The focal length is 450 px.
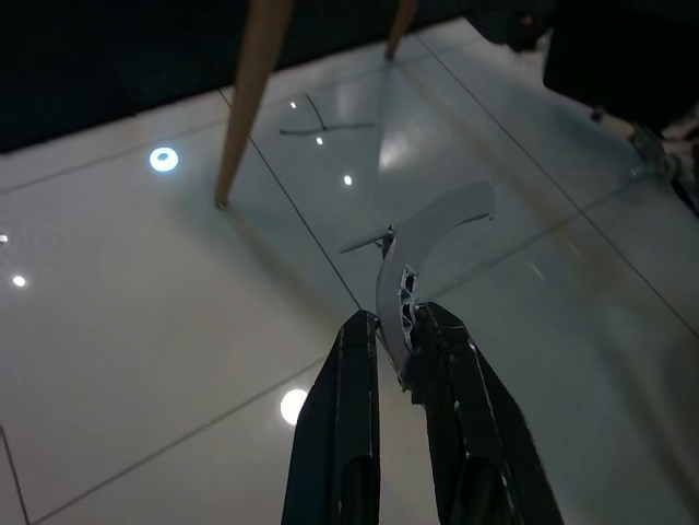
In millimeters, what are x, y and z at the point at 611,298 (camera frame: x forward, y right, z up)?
(922, 538, -82)

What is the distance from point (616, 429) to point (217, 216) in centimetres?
86.7

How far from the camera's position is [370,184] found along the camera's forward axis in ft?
3.290

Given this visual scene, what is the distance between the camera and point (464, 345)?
8.7 centimetres

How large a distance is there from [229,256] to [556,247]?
693mm

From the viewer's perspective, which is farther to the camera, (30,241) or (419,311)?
(30,241)

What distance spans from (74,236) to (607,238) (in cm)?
112.6

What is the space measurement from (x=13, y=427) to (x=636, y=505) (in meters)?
1.044

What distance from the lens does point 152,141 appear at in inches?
39.09

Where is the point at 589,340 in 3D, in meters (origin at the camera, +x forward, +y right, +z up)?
(0.868, 0.463, -0.161)

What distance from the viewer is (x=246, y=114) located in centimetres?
66.6

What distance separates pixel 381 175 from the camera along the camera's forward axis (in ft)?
3.348

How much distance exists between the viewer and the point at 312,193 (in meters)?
0.972

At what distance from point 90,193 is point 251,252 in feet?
1.190

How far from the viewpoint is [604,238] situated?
3.286 feet

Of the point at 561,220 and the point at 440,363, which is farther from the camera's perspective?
the point at 561,220

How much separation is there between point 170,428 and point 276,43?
0.598m

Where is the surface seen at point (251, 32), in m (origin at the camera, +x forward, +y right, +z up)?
(0.564, -0.129, 0.287)

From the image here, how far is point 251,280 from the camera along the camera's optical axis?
2.786 feet

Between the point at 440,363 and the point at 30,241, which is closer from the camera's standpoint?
the point at 440,363

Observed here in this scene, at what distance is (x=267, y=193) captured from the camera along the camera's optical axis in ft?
3.143
